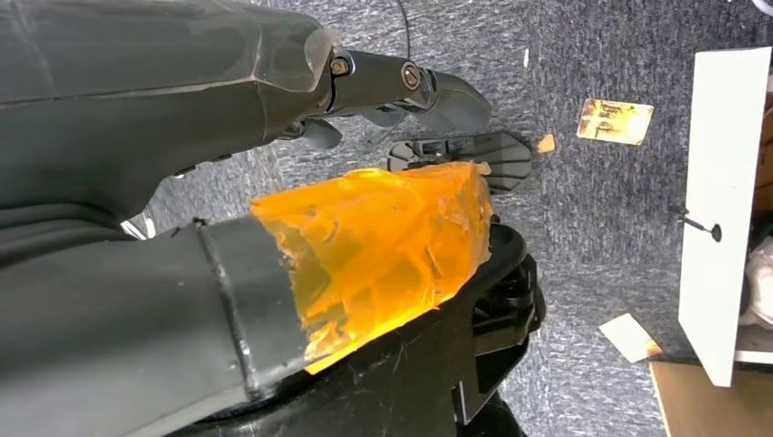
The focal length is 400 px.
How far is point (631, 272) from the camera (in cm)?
62.8
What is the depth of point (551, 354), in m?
0.739
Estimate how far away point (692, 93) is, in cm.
51.2
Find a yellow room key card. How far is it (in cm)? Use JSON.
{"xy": [613, 120], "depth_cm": 55.6}
